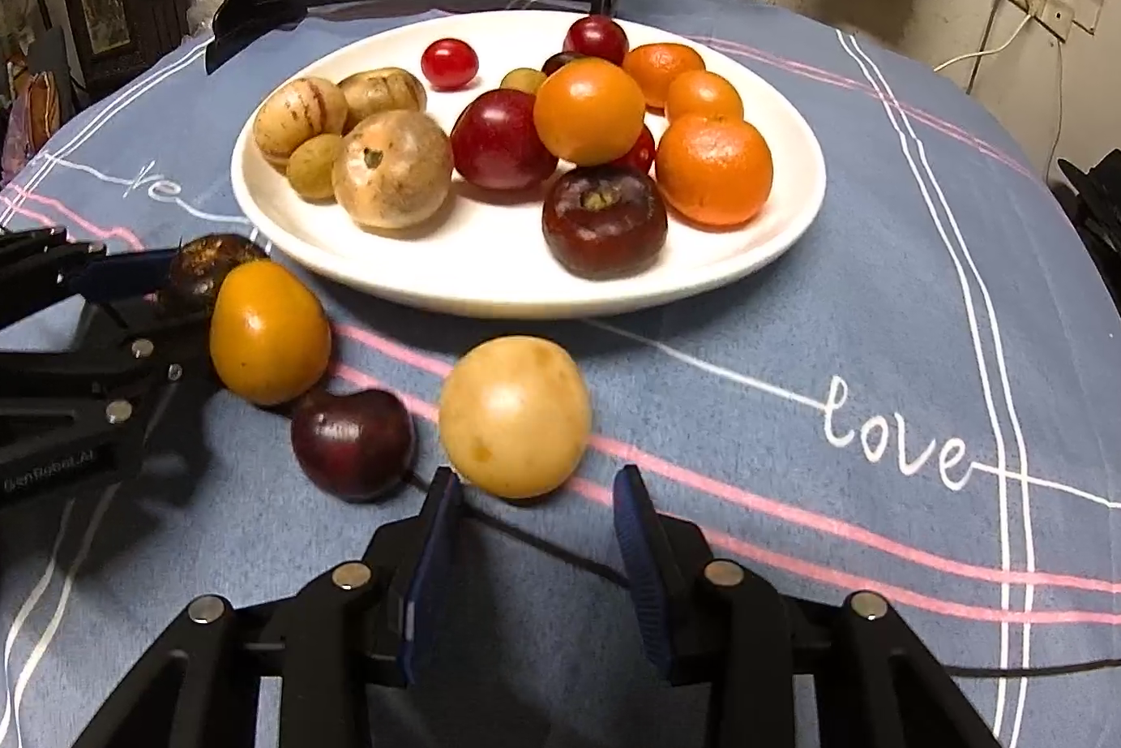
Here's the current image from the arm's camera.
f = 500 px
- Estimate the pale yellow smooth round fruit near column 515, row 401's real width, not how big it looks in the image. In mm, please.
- 35 millimeters.
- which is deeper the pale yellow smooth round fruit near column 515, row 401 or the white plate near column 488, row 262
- The white plate.
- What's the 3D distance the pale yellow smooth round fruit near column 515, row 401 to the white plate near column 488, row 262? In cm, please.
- 7.5 centimeters.
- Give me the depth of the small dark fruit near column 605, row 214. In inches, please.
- 5.9 inches.
